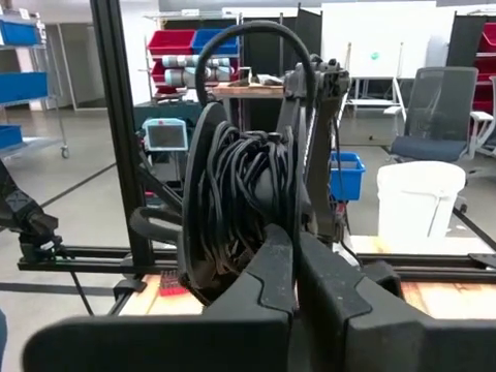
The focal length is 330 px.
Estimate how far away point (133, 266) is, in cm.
68.9
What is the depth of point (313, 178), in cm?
52.5
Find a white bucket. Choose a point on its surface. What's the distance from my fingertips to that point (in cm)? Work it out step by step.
Where the fingertips would meet: pixel (294, 244), depth ≈ 10.9 cm
White bucket: pixel (420, 185), depth ≈ 164.6 cm
Forward = object depth − fingertip depth = 164.6 − 10.9 = 153.7 cm
Right of the fingertips ≈ 77.1 cm
Down from the fingertips ≈ -2.8 cm
Straight-line distance = √(forward² + right² + down²) = √(153.7² + 77.1² + (-2.8)²) = 172.0 cm
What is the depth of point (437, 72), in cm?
274.9
